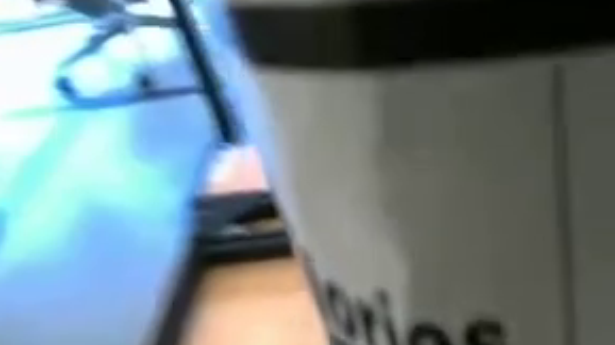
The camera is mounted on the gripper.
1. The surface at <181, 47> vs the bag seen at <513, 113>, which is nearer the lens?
the bag seen at <513, 113>
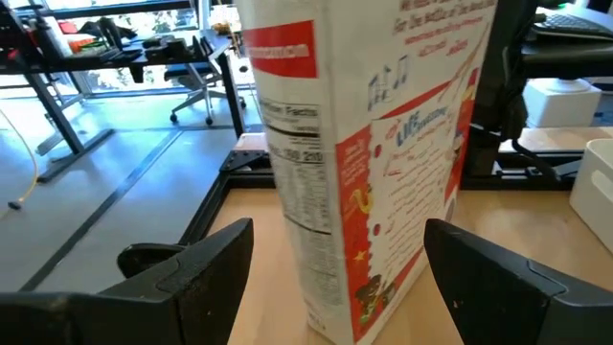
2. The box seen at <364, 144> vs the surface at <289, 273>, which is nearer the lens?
the box seen at <364, 144>
